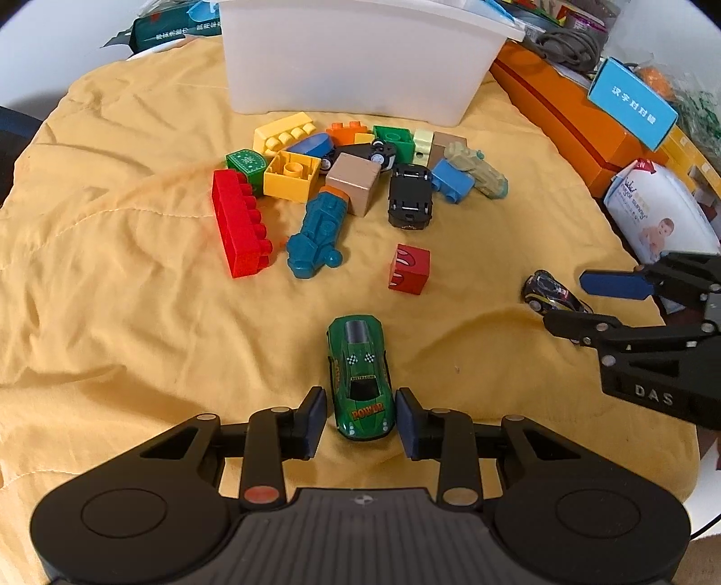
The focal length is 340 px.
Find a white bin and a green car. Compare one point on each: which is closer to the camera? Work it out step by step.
White bin: pixel (417, 60), depth ≈ 22.3 cm
Green car: pixel (361, 390), depth ≈ 14.6 cm
Comparison: 14.6 < 22.3
Closer to the camera: green car
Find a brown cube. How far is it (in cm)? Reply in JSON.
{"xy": [354, 175], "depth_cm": 20.0}
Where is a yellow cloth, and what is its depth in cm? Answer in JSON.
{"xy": [129, 330], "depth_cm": 15.8}
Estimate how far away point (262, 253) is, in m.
0.178
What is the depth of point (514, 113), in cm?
33.0
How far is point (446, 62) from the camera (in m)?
0.224
